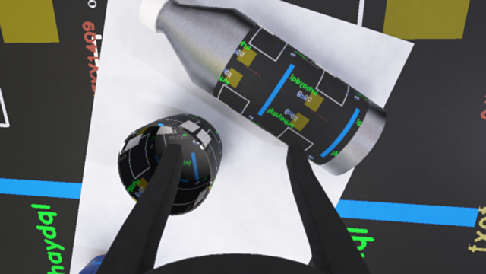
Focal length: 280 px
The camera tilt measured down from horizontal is 72 deg.
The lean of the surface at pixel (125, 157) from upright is 1 deg.
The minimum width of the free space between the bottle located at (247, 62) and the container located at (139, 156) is 1.1 inches.
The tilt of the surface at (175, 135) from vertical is 90 deg.
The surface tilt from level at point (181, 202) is 87 deg.
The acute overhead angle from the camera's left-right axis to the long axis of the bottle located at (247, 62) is 32 deg.
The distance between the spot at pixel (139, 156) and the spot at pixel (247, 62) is 5.3 inches.
